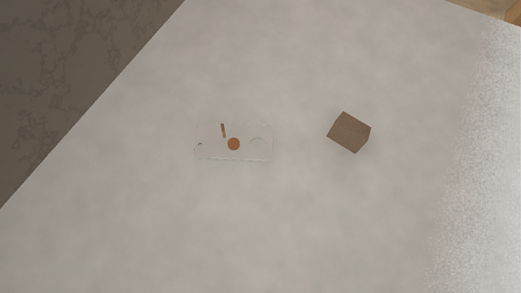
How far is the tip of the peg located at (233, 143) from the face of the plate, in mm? 6 mm
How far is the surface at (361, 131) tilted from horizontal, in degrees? 41 degrees
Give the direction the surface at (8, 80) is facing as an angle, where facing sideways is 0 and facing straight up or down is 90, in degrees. 0 degrees
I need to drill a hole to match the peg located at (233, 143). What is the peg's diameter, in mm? 21 mm
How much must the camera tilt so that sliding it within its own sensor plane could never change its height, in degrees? 24 degrees
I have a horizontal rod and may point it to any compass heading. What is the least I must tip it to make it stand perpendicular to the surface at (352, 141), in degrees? 0 degrees
